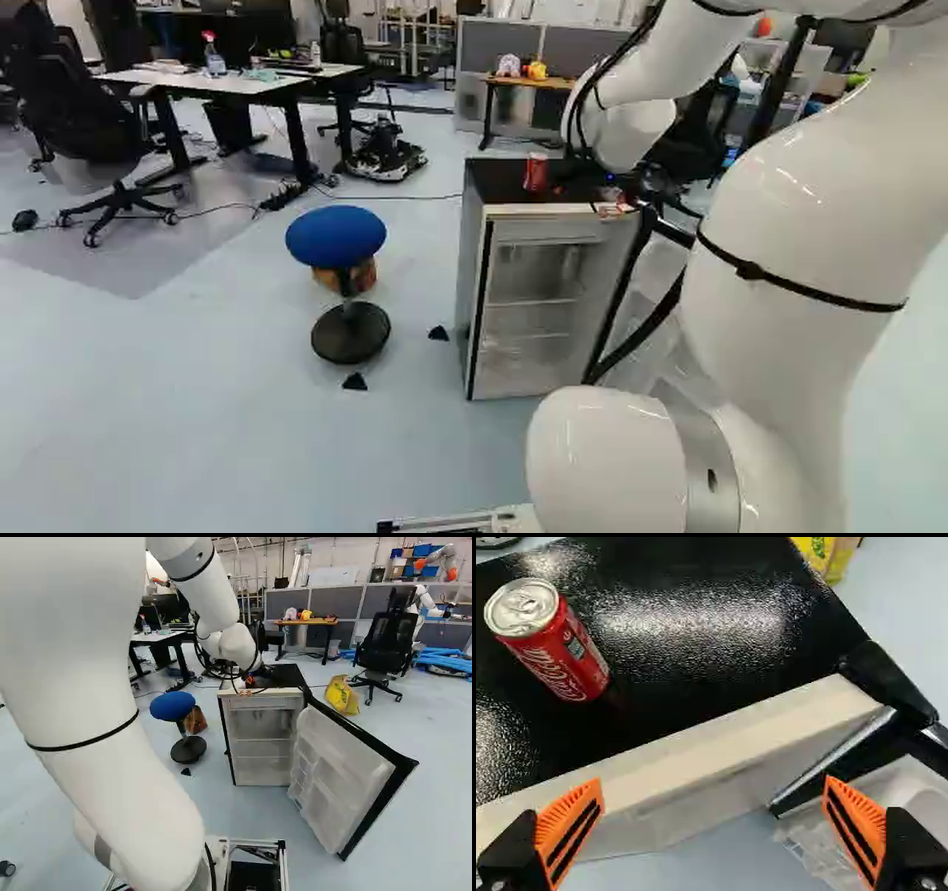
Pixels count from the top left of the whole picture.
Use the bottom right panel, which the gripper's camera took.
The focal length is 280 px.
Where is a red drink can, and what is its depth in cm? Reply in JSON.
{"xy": [553, 647], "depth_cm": 21.6}
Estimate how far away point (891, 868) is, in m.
0.113
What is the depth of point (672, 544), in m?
0.379
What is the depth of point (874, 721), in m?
0.289
